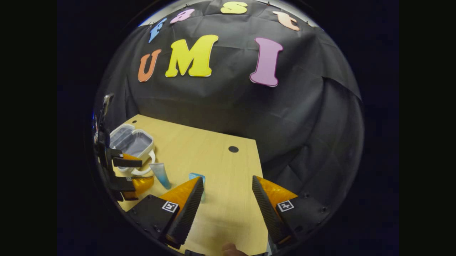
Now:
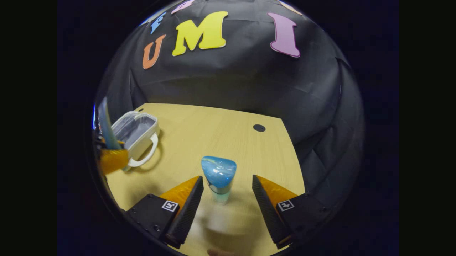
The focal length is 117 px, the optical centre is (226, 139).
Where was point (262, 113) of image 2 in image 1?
[239, 135]
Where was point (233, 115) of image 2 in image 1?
[214, 136]
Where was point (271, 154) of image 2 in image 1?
[241, 171]
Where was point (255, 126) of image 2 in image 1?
[230, 148]
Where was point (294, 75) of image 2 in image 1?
[270, 102]
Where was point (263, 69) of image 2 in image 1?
[243, 98]
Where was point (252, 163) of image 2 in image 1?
[226, 179]
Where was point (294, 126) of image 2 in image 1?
[268, 146]
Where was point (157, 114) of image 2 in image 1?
[150, 129]
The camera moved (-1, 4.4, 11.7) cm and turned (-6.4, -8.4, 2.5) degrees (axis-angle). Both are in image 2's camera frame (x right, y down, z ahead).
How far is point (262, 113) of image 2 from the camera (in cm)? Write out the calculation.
In image 1: (239, 135)
Lens distortion: too large to triangulate
Estimated depth ~ 62.7 cm
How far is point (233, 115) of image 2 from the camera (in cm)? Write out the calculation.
In image 1: (214, 136)
Lens distortion: small
Without the rotation = (214, 136) rotated by (6.4, 8.4, -2.5) degrees = (231, 123)
Shift in y = 123 - 115 = 8 px, too small to triangulate
Estimated depth ~ 57.1 cm
